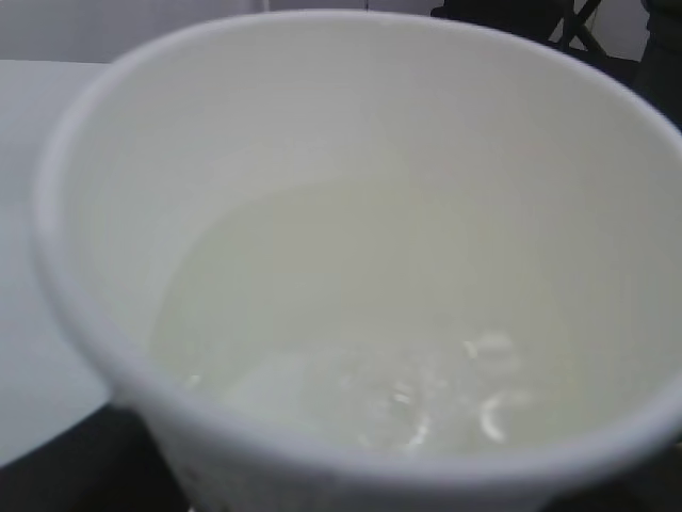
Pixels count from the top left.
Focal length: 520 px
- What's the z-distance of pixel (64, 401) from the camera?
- 9.2 inches
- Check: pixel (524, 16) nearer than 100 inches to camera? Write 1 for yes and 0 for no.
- 1
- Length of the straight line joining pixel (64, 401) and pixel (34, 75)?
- 17.1 inches
